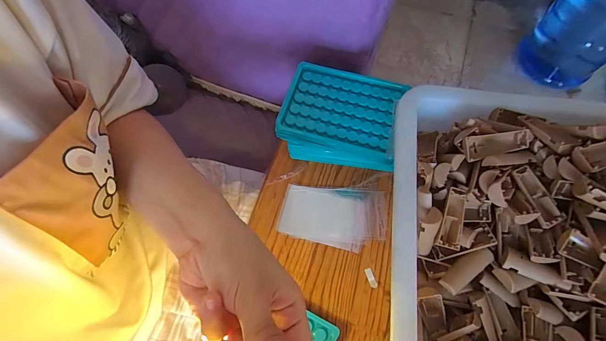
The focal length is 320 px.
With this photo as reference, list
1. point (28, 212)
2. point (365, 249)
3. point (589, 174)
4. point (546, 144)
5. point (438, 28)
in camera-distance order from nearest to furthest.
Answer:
point (28, 212), point (589, 174), point (546, 144), point (365, 249), point (438, 28)

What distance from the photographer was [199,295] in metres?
0.21

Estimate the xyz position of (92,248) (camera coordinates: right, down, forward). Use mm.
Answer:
(-159, 59, 240)

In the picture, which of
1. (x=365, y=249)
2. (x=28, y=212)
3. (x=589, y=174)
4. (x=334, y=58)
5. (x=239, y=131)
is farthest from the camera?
(x=239, y=131)

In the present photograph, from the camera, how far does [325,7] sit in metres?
0.37

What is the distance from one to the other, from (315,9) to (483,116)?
222mm

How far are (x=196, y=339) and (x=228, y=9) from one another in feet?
1.33

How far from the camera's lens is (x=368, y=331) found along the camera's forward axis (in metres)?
0.33

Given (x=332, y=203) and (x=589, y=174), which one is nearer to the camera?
(x=589, y=174)

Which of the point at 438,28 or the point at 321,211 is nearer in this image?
the point at 321,211

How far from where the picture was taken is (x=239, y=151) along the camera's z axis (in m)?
0.52

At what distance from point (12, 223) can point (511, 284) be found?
0.34m

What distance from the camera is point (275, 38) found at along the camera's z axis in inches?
17.07

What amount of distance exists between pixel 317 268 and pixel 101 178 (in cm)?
23.2

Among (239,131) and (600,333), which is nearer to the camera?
(600,333)

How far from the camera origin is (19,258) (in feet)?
0.62

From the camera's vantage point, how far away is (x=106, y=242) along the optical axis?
25.0 centimetres

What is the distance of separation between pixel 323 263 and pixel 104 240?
8.53 inches

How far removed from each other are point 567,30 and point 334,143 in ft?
3.56

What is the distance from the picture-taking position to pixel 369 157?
339mm

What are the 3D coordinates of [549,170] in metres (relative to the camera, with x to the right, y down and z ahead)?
(0.201, 0.000, 0.258)

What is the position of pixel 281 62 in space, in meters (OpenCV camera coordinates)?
(-0.032, -0.157, 0.462)

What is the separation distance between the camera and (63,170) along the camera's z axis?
20.0 cm
